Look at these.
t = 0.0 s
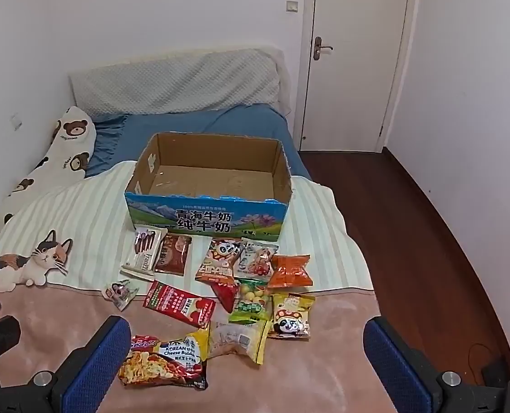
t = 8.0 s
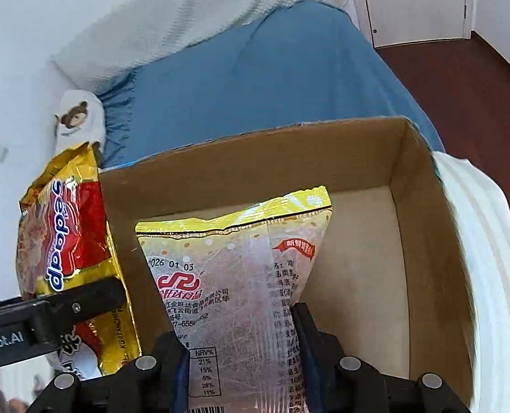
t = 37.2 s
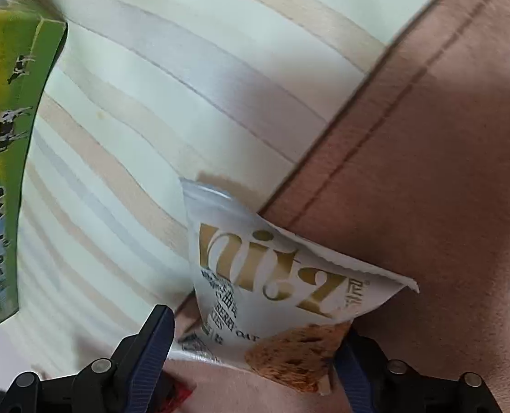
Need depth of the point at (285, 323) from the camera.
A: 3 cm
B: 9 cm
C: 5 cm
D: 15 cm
B

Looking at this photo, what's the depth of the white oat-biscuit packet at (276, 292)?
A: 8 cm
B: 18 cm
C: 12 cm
A

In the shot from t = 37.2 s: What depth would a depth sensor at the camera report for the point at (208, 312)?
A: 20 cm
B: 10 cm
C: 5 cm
B

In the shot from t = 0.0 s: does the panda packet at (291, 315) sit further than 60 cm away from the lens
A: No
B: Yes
A

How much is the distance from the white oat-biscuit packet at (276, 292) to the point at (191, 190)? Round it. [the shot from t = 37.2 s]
4 cm.

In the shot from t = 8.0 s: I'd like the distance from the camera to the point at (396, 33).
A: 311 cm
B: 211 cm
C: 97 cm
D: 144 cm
D

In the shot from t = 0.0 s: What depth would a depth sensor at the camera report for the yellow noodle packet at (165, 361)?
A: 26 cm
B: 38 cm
B

